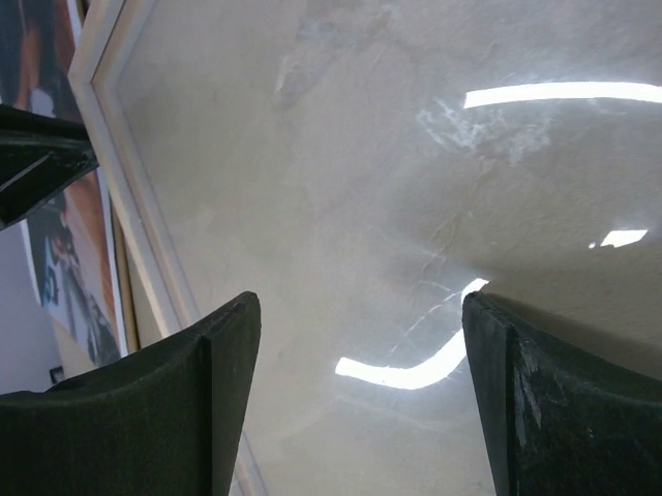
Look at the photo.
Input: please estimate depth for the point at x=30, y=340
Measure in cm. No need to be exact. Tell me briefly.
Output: It's roughly 67 centimeters from the lens.
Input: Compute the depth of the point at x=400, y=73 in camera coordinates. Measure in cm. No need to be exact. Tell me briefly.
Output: It's roughly 15 centimeters from the lens.
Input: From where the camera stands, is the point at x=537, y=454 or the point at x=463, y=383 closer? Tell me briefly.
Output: The point at x=537, y=454 is closer to the camera.
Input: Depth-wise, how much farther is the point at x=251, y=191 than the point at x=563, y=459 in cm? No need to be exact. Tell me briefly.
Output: My estimate is 16 centimeters.
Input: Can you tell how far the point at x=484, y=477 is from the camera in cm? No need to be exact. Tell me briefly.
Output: Around 16 centimeters.
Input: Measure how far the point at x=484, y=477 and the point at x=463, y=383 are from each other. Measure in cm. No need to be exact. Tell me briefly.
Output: Roughly 4 centimeters in a straight line.
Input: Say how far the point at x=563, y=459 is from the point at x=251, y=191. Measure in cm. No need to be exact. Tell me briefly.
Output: The distance is about 19 centimeters.
